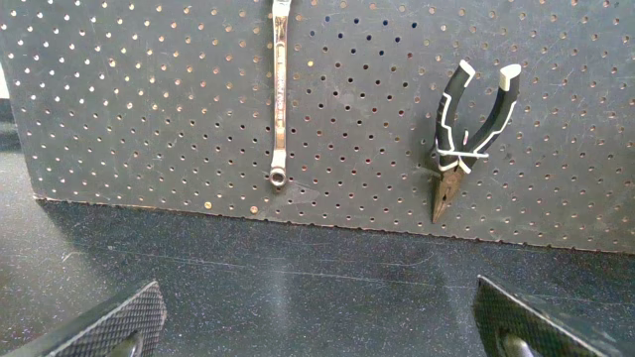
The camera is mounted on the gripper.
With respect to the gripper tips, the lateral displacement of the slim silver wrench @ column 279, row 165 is 47 millimeters to the left.
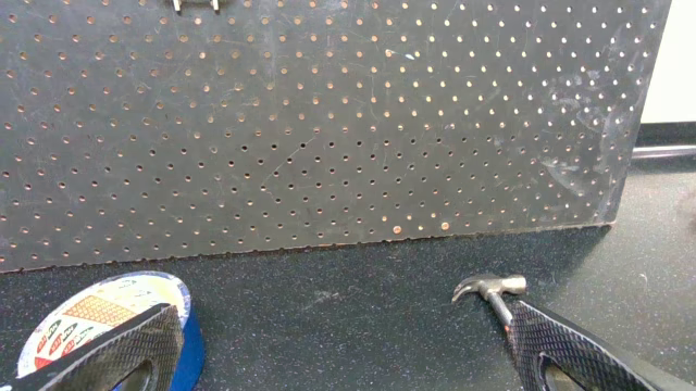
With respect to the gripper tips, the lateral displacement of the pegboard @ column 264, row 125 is 74 millimeters to the left.
